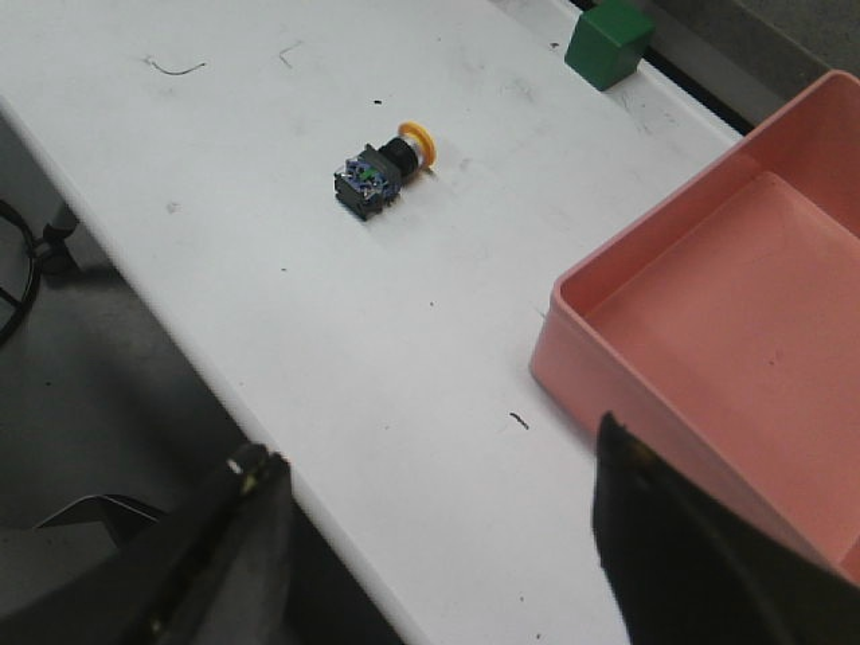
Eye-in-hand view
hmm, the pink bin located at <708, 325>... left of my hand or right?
right
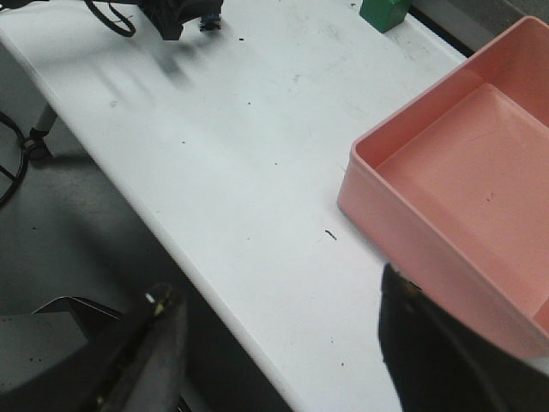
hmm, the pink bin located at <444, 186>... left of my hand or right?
right
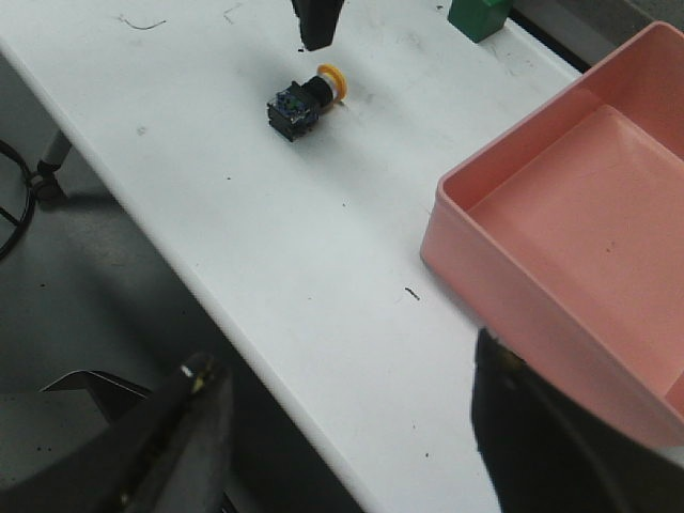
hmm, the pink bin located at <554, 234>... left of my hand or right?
right
